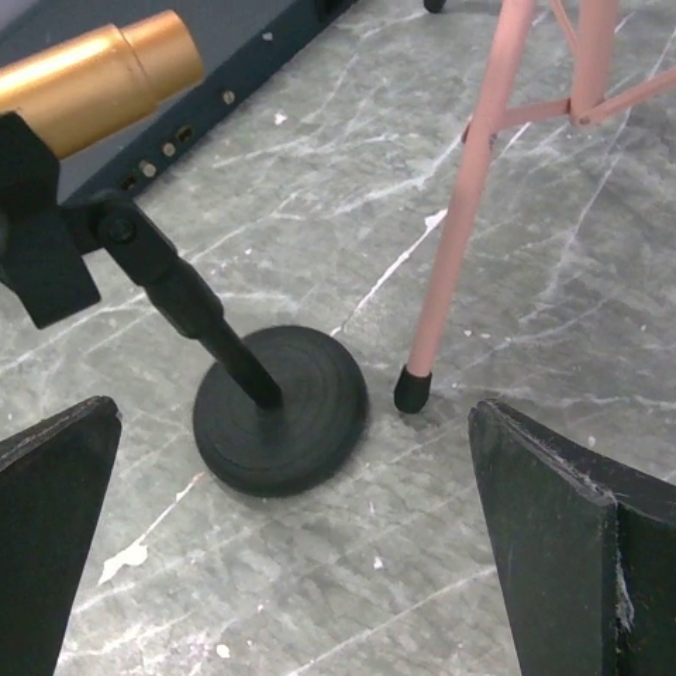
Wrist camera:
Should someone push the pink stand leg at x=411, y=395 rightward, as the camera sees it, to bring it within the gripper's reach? no
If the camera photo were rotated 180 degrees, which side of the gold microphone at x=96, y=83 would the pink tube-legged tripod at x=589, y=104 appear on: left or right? left
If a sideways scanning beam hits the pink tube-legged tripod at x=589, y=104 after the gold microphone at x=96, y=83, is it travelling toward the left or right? right
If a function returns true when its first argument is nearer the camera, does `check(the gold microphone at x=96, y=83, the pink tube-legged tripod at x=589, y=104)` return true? yes
